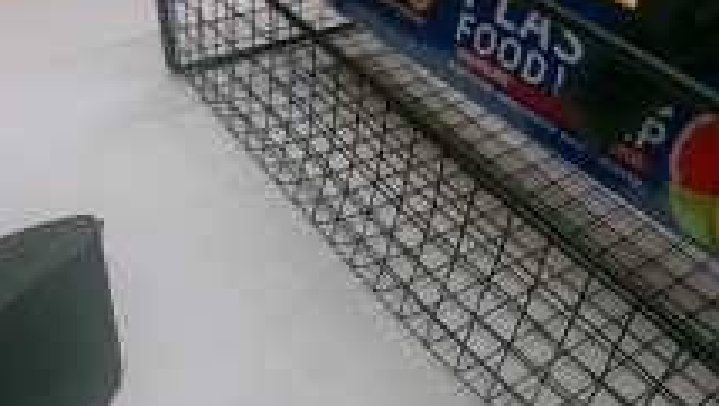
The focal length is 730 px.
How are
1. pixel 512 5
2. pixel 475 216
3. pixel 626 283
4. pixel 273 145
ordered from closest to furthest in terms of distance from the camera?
pixel 626 283 < pixel 512 5 < pixel 475 216 < pixel 273 145

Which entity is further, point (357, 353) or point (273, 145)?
point (273, 145)

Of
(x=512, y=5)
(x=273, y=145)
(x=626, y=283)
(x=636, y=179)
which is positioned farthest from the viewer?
(x=273, y=145)

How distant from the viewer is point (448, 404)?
213 mm

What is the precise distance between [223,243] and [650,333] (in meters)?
0.151

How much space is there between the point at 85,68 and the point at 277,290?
0.165 metres

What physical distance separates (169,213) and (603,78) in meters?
0.158

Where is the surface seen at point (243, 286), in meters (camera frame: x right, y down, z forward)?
(-0.038, 0.028, 0.246)

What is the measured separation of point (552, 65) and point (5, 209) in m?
0.195

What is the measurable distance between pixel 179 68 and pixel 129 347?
160 mm

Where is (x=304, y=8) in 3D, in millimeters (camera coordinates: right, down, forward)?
(-29, -105, 410)

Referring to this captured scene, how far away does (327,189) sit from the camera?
290 mm

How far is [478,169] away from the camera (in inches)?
7.13

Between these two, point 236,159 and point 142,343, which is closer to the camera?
point 142,343

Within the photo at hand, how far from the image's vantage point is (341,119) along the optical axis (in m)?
0.330

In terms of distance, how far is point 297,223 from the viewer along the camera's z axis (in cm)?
27.2

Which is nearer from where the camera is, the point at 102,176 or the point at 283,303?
the point at 283,303

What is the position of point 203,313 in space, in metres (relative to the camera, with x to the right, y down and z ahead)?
(-0.049, 0.036, 0.235)

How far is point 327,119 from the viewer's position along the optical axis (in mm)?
329

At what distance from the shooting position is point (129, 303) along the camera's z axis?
237mm

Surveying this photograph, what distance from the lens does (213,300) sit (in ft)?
0.789

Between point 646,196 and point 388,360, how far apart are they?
9.2cm

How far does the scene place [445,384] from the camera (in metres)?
0.218
